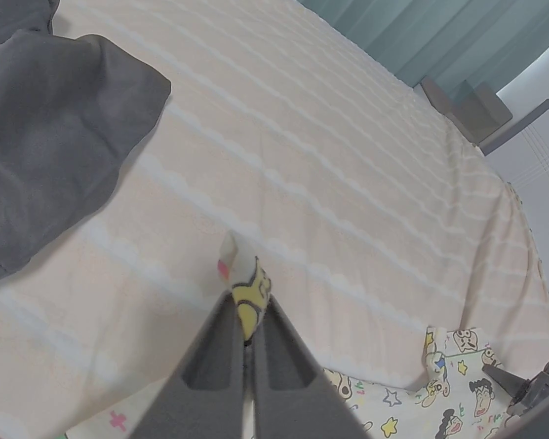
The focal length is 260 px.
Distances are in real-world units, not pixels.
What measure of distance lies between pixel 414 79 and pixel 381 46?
0.878 ft

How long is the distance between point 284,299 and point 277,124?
0.221m

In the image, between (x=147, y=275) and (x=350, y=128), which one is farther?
(x=350, y=128)

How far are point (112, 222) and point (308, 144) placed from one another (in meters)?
0.266

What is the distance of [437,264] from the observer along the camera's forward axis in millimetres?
413

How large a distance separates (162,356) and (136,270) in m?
0.065

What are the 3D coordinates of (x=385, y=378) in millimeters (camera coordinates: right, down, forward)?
(123, 180, 263)

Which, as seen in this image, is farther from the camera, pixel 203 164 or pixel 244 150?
pixel 244 150

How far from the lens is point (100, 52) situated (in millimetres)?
164

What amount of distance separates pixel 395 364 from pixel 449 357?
113 millimetres

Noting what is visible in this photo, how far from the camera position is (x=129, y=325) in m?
0.161

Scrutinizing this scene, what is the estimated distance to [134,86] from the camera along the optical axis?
0.193 metres

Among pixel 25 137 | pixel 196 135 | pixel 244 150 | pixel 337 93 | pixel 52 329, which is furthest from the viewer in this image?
pixel 337 93

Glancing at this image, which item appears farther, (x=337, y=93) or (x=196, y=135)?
(x=337, y=93)

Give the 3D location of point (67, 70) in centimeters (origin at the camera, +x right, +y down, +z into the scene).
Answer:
(-14.9, -9.9, 12.6)

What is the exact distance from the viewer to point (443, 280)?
0.401m

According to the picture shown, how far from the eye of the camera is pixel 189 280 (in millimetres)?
198

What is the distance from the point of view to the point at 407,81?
1161 millimetres

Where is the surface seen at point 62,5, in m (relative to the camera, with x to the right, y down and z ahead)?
(-0.292, -0.278, 0.196)

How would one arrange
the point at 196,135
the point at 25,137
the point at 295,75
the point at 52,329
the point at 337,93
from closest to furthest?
1. the point at 25,137
2. the point at 52,329
3. the point at 196,135
4. the point at 295,75
5. the point at 337,93

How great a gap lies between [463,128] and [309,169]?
1.105 metres

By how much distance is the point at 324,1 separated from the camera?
0.887 metres

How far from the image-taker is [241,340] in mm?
75
